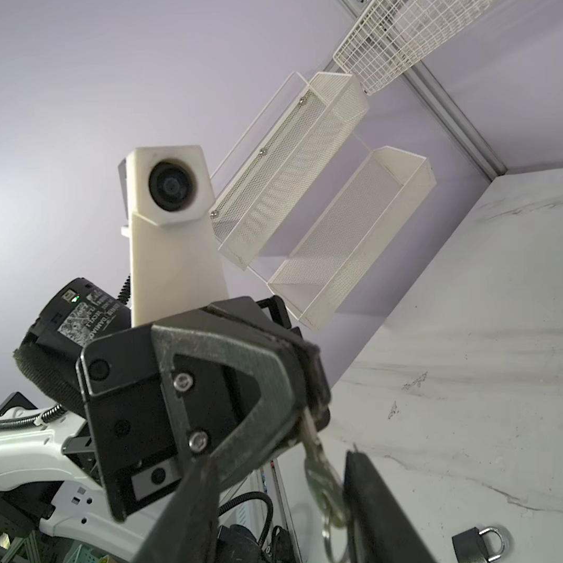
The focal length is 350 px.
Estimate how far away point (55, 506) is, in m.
0.401
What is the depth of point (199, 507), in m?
0.075
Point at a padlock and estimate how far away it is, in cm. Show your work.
Location: (473, 556)
Edge pixels: (456, 558), (506, 537)
Apparent span = sqrt((506 - 456)^2 + (558 - 537)^2) = 54 px
True span: about 5.1 cm
Depth = focal length * true span / apparent span = 350 * 5.1 / 54 = 33.1 cm
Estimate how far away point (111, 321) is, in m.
0.225
